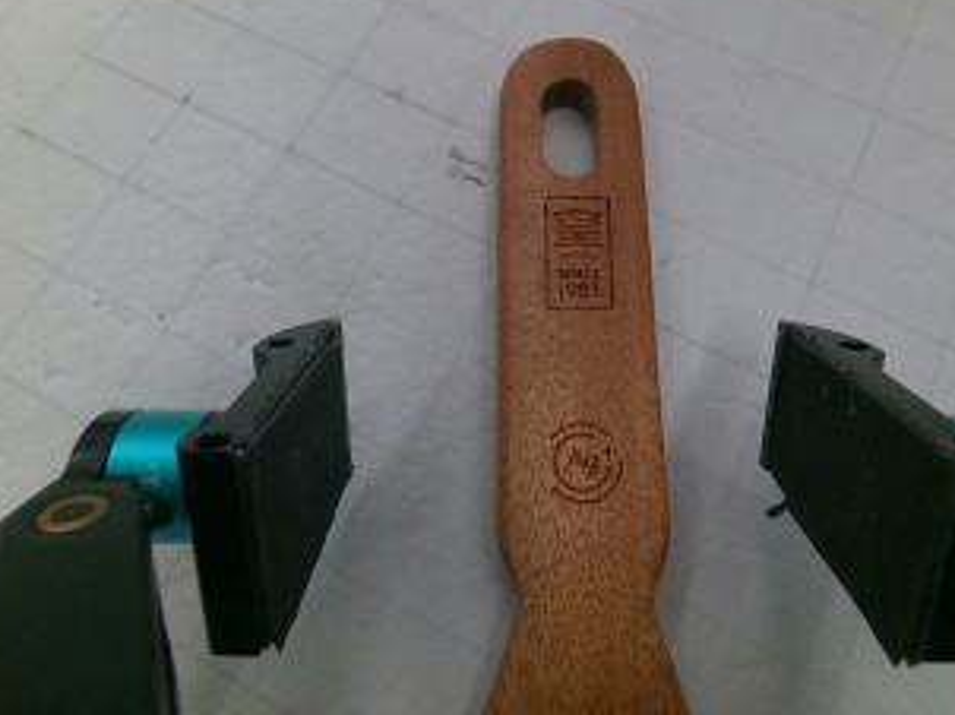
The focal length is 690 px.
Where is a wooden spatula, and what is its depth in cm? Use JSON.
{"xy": [586, 662], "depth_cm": 9.3}
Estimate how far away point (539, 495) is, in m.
0.099
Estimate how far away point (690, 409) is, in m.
0.113
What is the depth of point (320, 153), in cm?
12.7
